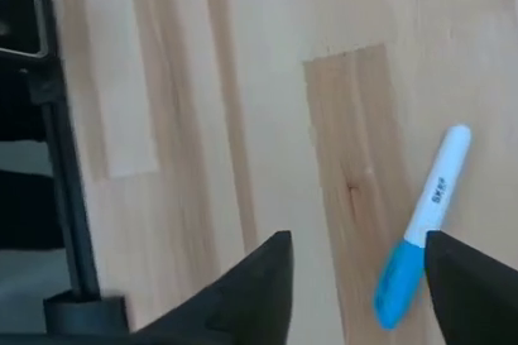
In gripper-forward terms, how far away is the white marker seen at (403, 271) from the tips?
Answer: That'd be 48 mm.
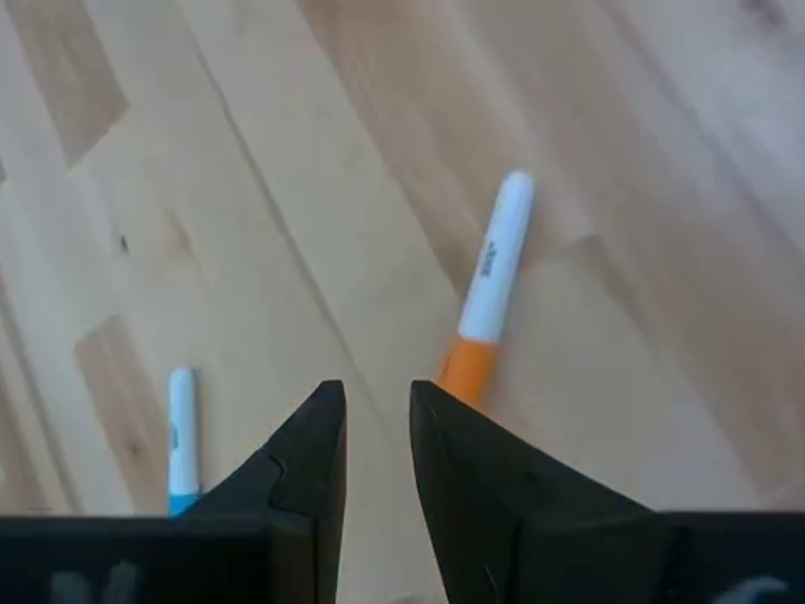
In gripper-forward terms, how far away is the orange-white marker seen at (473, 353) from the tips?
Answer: That'd be 55 mm.
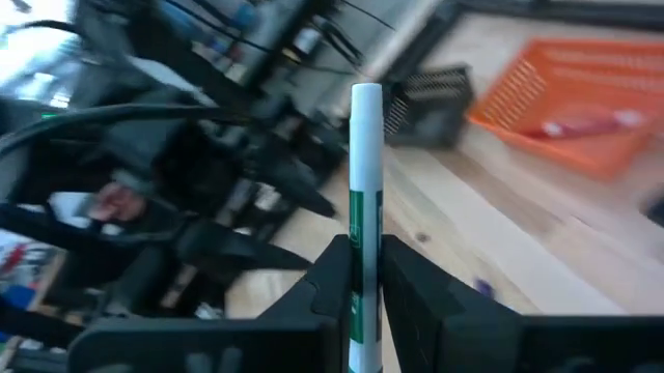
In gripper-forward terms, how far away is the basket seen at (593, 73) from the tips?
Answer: That'd be 259 mm.
